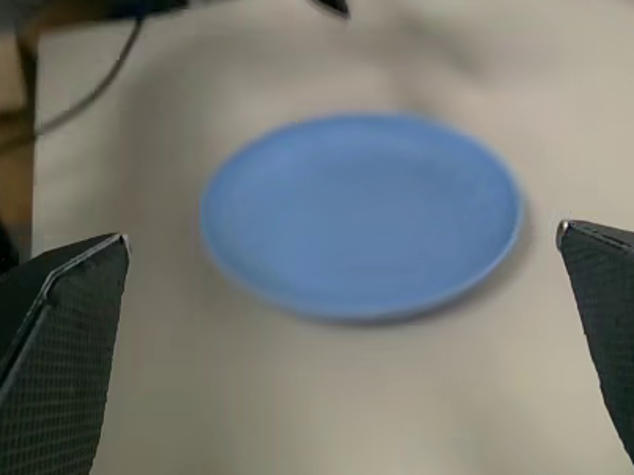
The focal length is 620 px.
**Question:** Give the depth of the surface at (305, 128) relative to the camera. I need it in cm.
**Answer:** 43.3 centimetres

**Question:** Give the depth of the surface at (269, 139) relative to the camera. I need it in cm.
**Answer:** 42.8 centimetres

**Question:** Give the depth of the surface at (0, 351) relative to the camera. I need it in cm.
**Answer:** 6.1 centimetres

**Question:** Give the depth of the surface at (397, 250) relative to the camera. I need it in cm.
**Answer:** 35.5 centimetres

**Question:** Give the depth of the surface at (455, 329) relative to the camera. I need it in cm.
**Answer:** 31.7 centimetres

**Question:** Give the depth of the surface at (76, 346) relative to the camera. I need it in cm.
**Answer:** 7.4 centimetres

